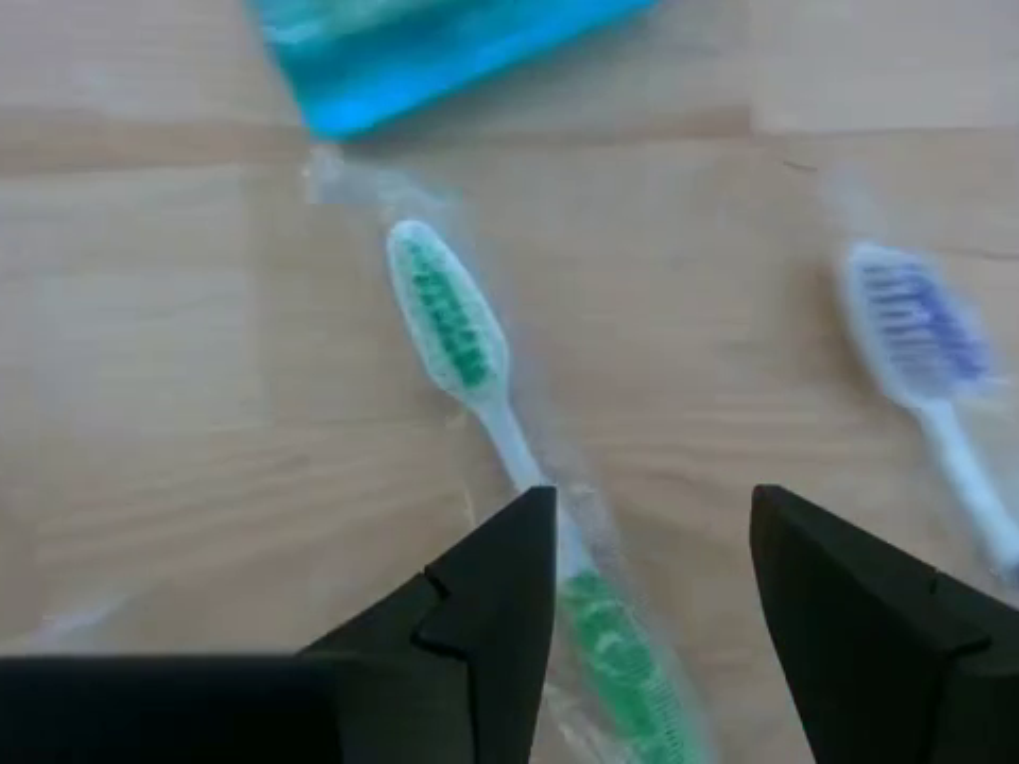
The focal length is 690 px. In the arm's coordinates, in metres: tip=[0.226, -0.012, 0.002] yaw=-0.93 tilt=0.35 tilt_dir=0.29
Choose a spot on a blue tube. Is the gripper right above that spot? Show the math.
Blue tube: at (434, 43)
Going straight down, the gripper lands at: (632, 491)
Offset right in the image ~ -0.035 m
Offset up in the image ~ 0.079 m
Image right, in the arm's axes = (cos(yaw), sin(yaw)) = (cos(-0.93), sin(-0.93)) = (0.598, -0.802)
Image up, in the arm's axes = (-sin(yaw), cos(yaw)) = (0.802, 0.598)
Move = offset right * image right + offset up * image up = -0.035 * (0.598, -0.802) + 0.079 * (0.802, 0.598) = (0.042, 0.075) m
Target = tip + move = (0.226, -0.012) + (0.042, 0.075) = (0.268, 0.063) m
Length of the move = sqrt(0.042**2 + 0.075**2) = 0.086 m
Lined up (within 0.02 m)? 0.086 >= 0.02, so no
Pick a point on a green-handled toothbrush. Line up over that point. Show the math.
Green-handled toothbrush: at (519, 459)
Going straight down, the gripper lands at: (632, 491)
Offset right in the image ~ -0.021 m
Offset up in the image ~ 0.007 m
Image right, in the arm's axes = (cos(yaw), sin(yaw)) = (cos(-0.93), sin(-0.93)) = (0.598, -0.802)
Image up, in the arm's axes = (-sin(yaw), cos(yaw)) = (0.802, 0.598)
Move = offset right * image right + offset up * image up = -0.021 * (0.598, -0.802) + 0.007 * (0.802, 0.598) = (-0.007, 0.021) m
Target = tip + move = (0.226, -0.012) + (-0.007, 0.021) = (0.219, 0.009) m
Length of the move = sqrt((-0.007)**2 + 0.021**2) = 0.022 m
Lined up before moving (within 0.02 m)? 0.022 >= 0.02, so no
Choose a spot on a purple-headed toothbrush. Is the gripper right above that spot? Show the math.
Purple-headed toothbrush: at (909, 323)
Going straight down, the gripper lands at: (632, 491)
Offset right in the image ~ 0.053 m
Offset up in the image ~ 0.032 m
Image right, in the arm's axes = (cos(yaw), sin(yaw)) = (cos(-0.93), sin(-0.93)) = (0.598, -0.802)
Image up, in the arm's axes = (-sin(yaw), cos(yaw)) = (0.802, 0.598)
Move = offset right * image right + offset up * image up = 0.053 * (0.598, -0.802) + 0.032 * (0.802, 0.598) = (0.057, -0.023) m
Target = tip + move = (0.226, -0.012) + (0.057, -0.023) = (0.283, -0.035) m
Length of the move = sqrt(0.057**2 + (-0.023)**2) = 0.061 m
Lined up (within 0.02 m)? 0.061 >= 0.02, so no
